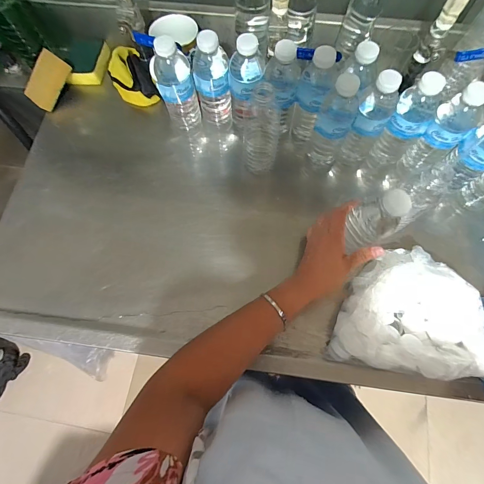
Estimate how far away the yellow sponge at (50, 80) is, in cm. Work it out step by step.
Opposite edges: (59, 57), (35, 105)
True span: about 10.8 cm
Apparent span = sqrt((59 - 35)^2 + (105 - 57)^2) = 54 px
Focal length: about 300 px
Depth = focal length * true span / apparent span = 300 * 10.8 / 54 = 60.0 cm
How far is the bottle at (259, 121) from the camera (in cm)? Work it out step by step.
Opposite edges: (270, 84), (255, 173)
True span: about 15.3 cm
Apparent span = sqrt((270 - 255)^2 + (173 - 84)^2) = 90 px
Depth = focal length * true span / apparent span = 300 * 15.3 / 90 = 51.0 cm
